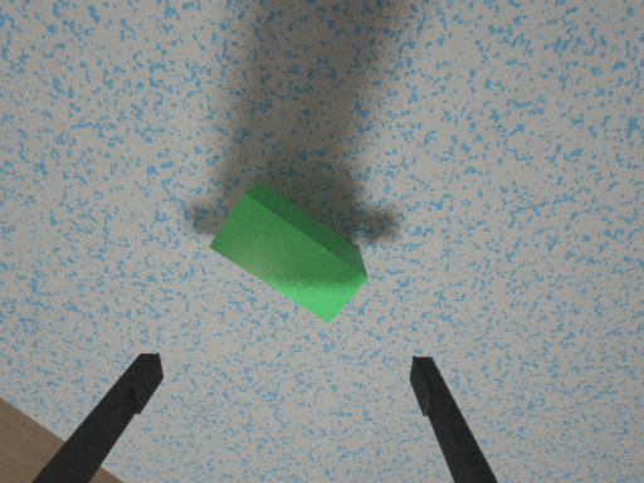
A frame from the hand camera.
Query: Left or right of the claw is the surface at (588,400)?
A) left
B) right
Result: B) right
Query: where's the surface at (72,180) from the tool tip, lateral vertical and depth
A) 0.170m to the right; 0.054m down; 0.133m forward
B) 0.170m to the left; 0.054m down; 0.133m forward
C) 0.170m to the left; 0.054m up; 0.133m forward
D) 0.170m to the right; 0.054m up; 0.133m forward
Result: C) 0.170m to the left; 0.054m up; 0.133m forward
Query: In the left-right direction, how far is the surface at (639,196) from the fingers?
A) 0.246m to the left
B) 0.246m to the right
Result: B) 0.246m to the right
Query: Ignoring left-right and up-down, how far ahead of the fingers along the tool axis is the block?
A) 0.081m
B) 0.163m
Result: A) 0.081m
